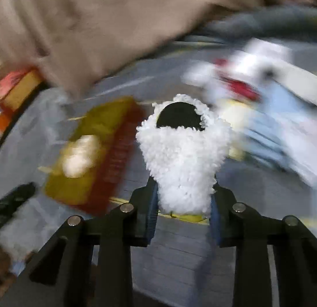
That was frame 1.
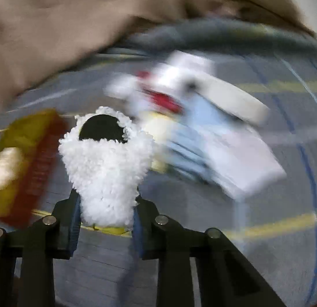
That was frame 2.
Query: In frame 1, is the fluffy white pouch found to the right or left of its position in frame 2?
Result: right
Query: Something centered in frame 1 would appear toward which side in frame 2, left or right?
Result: left
